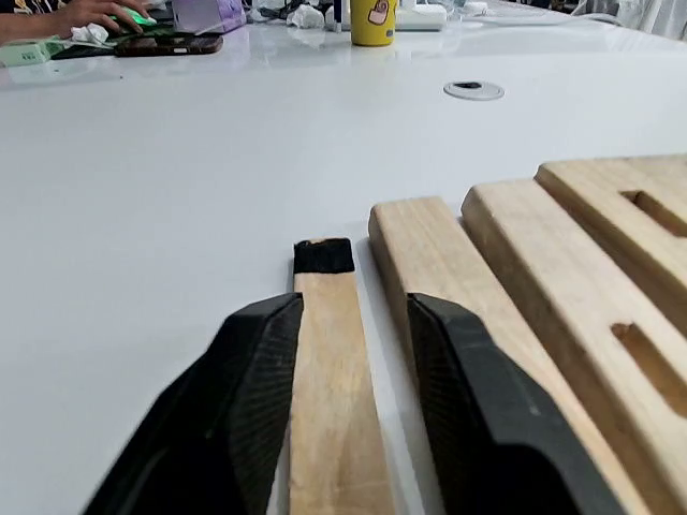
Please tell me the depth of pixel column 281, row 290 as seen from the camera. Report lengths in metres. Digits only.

0.143

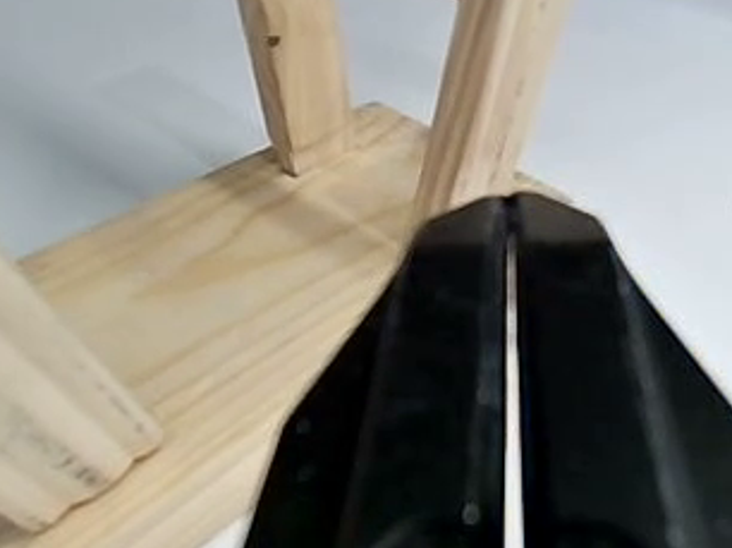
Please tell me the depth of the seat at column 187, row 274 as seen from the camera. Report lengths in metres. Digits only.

0.274

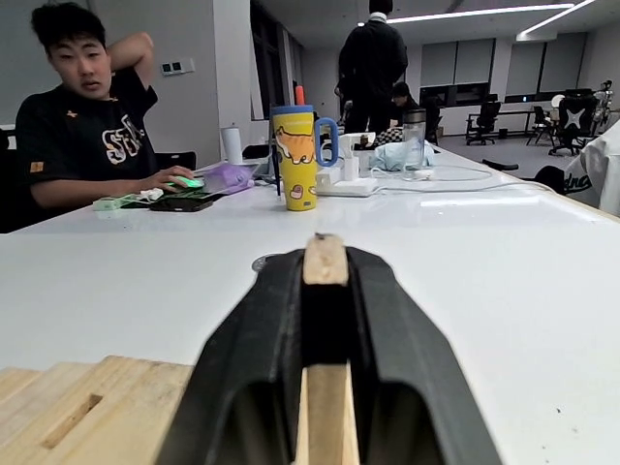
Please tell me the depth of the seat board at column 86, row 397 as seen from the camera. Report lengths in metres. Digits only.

0.170

